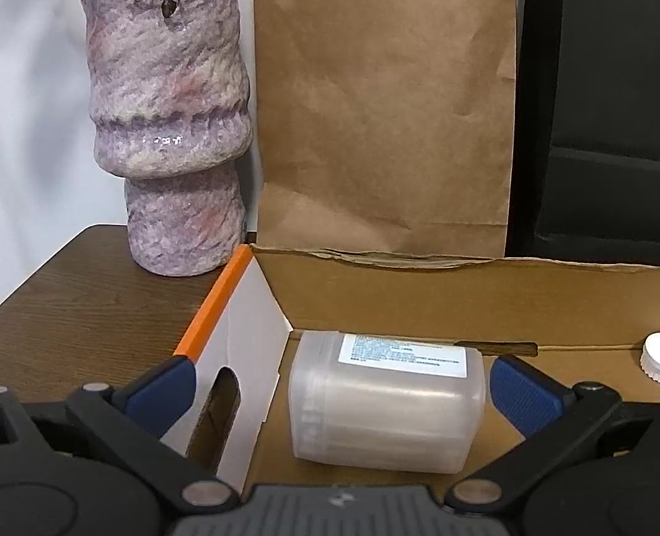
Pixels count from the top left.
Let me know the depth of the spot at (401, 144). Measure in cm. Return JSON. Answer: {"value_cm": 33.0}
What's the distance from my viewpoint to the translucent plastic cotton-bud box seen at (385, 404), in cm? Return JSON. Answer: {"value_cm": 19.4}
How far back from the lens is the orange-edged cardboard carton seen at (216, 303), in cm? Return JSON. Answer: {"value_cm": 22.5}
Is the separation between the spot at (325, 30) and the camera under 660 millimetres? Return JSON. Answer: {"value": true}
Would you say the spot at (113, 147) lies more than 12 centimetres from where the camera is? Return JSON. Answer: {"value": true}
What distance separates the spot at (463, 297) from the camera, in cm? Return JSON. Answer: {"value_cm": 28.0}
